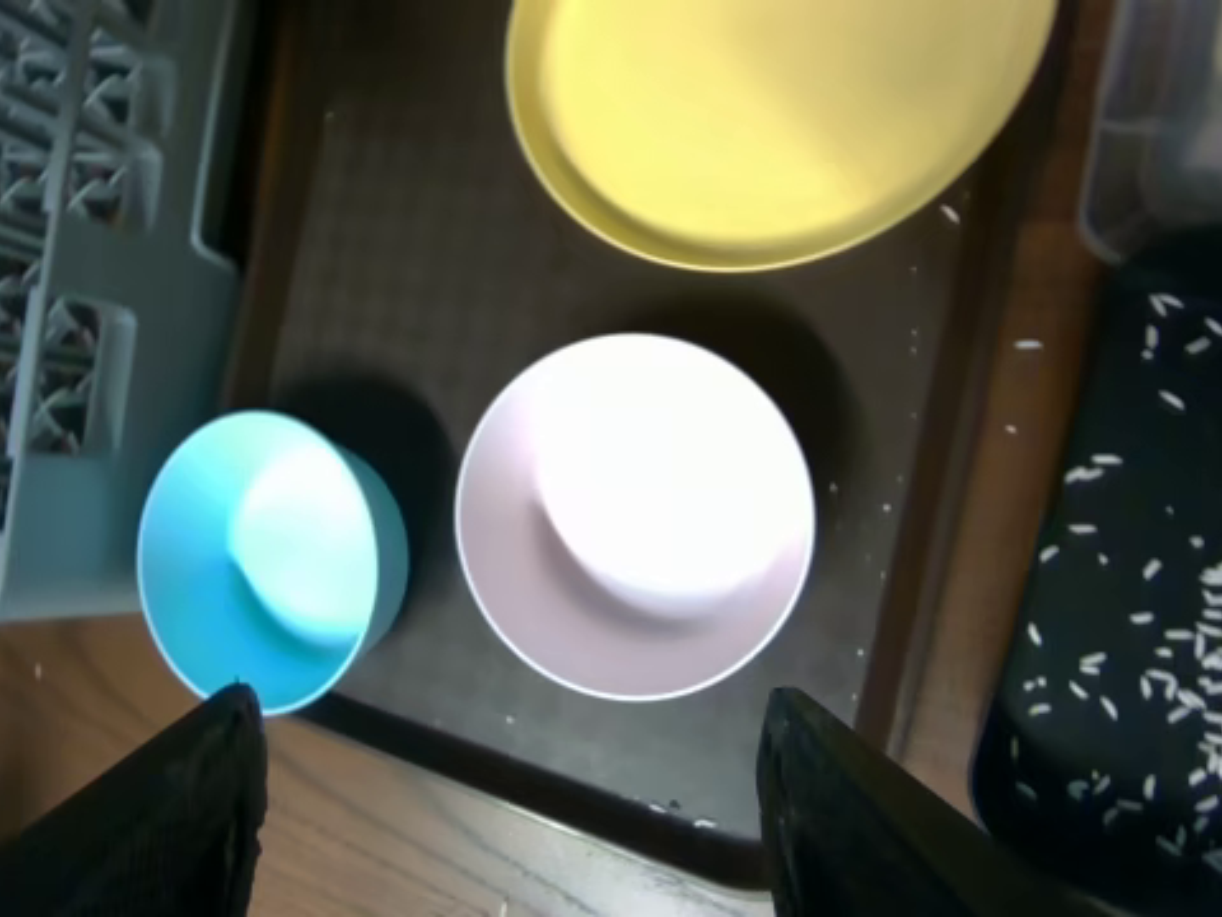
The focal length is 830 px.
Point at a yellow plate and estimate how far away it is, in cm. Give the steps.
Position in the image: (744, 128)
Opposite edges: (518, 135), (994, 135)
Size in the image = 994 - 518 = 476 px
Real size ≈ 16.5 cm
Depth = focal length × real size / size in the image = 830 × 16.5 / 476 = 28.8 cm
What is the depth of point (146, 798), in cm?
7.5
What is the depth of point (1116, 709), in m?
0.25
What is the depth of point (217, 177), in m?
0.38
